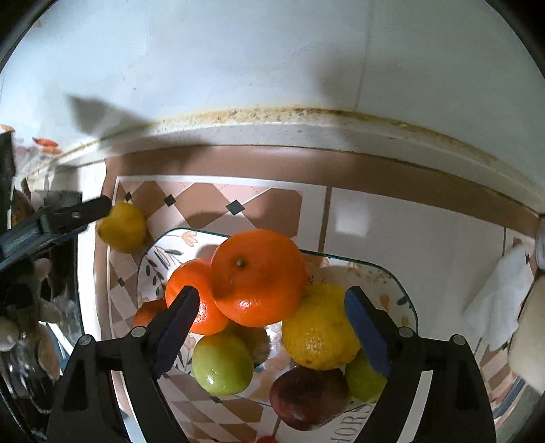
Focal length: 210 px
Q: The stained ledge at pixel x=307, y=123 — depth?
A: Approximately 142 mm
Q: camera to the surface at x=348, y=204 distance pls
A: Approximately 175 mm
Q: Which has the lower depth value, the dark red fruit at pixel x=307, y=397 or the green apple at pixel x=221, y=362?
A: The dark red fruit
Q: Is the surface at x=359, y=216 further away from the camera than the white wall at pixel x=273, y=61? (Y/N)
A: Y
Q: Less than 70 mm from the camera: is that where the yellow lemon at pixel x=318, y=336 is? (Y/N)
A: N
